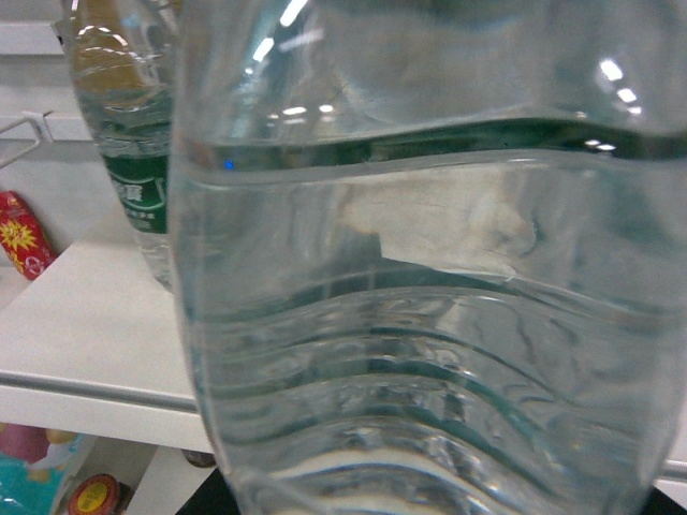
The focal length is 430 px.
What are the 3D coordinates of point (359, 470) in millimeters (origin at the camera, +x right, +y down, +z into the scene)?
(2, 44, 92)

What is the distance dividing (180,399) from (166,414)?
1.2cm

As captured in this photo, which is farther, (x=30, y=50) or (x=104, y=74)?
(x=30, y=50)

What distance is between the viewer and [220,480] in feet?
0.211

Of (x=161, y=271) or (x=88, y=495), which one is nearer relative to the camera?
(x=161, y=271)

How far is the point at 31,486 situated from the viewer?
0.462 m

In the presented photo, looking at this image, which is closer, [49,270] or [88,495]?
[49,270]

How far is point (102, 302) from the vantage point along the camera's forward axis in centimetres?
32.8

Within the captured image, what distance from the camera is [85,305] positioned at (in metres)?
0.327

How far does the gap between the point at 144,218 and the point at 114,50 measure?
0.097 metres

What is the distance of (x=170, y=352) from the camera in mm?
288

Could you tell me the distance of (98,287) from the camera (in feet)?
1.120

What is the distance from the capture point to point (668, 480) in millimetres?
205

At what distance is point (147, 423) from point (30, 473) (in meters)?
0.321

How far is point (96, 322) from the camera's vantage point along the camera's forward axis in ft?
1.025

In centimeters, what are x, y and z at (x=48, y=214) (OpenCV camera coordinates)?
(-47.3, -8.5, 66.6)

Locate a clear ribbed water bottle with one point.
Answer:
(429, 323)

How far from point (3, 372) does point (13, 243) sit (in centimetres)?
52.0
